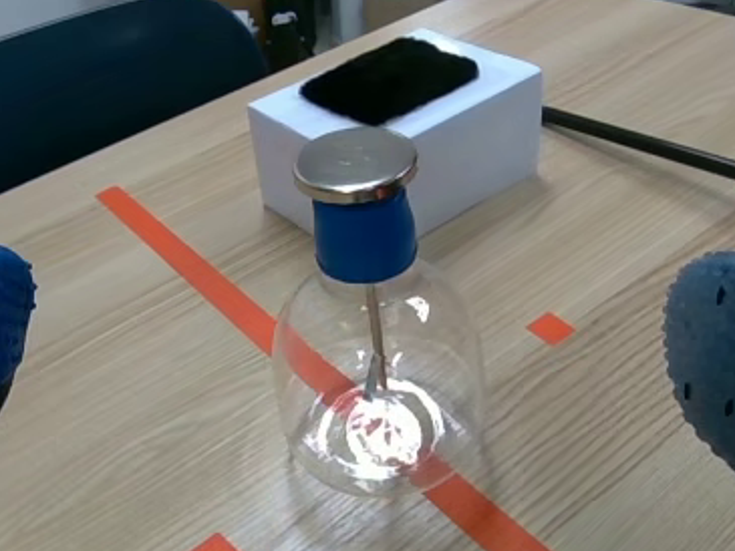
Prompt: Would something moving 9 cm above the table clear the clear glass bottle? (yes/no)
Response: No

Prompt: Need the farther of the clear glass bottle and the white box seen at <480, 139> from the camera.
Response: The white box

